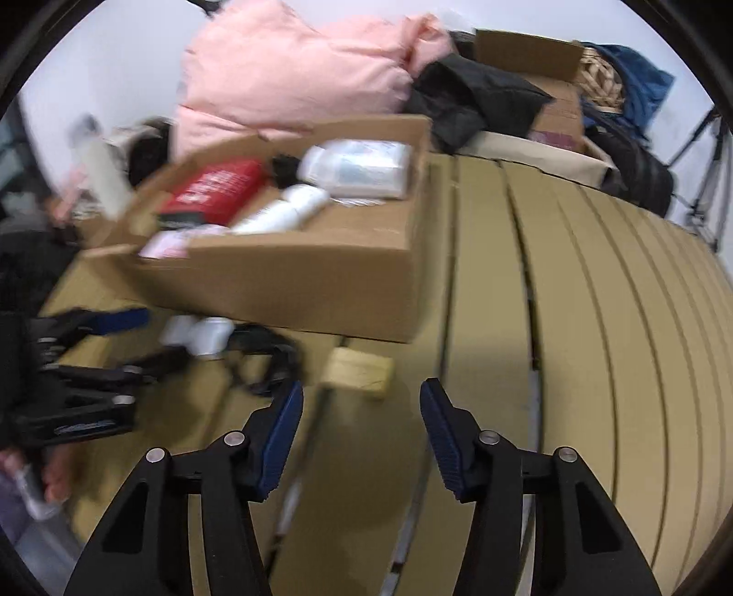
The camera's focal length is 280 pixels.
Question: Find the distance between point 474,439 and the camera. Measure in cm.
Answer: 7.5 cm

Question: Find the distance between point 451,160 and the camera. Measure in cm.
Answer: 30.2 cm

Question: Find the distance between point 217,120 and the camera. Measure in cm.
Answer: 30.8 cm

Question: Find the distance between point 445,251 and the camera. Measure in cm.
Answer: 20.1 cm

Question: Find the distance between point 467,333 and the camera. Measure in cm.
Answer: 15.7 cm

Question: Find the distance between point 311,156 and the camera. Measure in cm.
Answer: 24.7 cm

